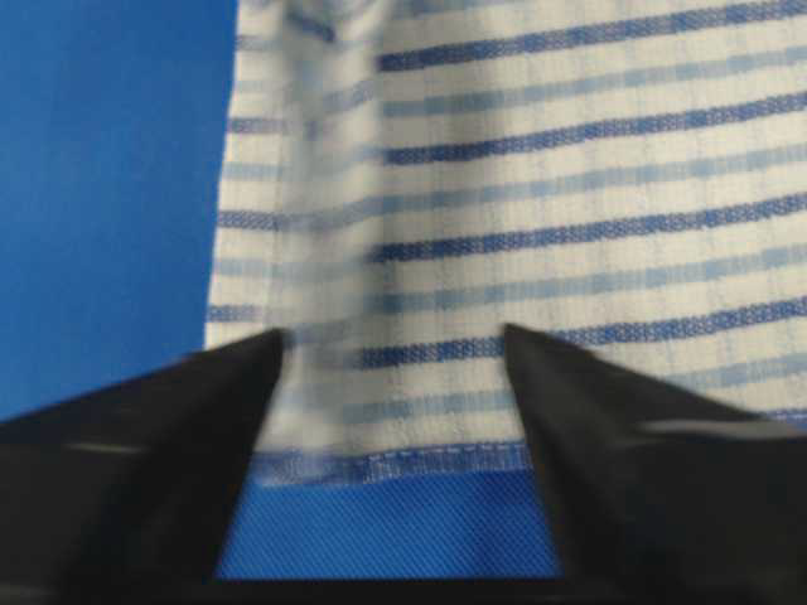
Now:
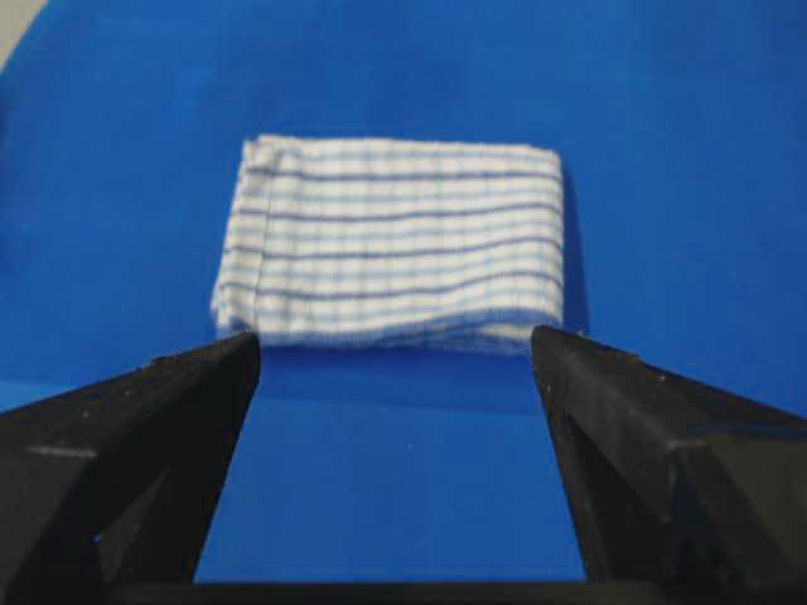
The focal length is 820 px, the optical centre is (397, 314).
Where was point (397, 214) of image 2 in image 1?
[553, 140]
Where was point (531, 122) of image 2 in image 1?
out of view
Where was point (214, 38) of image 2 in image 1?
out of view
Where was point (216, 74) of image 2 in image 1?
out of view
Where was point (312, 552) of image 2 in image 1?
out of view
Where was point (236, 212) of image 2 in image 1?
[224, 173]
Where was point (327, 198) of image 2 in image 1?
[401, 113]
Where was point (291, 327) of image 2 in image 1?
[369, 442]
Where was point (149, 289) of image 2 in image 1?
[89, 347]
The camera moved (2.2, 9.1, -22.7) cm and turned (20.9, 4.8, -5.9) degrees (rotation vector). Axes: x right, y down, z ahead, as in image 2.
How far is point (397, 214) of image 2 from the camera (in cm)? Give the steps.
Same point in image 1: (553, 140)
Lens distortion: small
With the camera's turn undone = (553, 140) rotated by (-20.9, -4.8, 5.9) degrees = (483, 456)
Disparity in y = 456 - 214 = 242 px
Pixels from centre = 456 - 314 = 142 px
Depth = (focal length * move down - pixels from centre * move ahead) / disparity = (820 * 9.1 - 142 * (-22.7)) / 242 = (7462 - (-3223.4)) / 242 = 10685.4 / 242 = 44.2 cm
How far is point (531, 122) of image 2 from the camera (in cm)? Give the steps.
Same point in image 1: out of view, so can't triangulate
Depth ≈ 49.3 cm
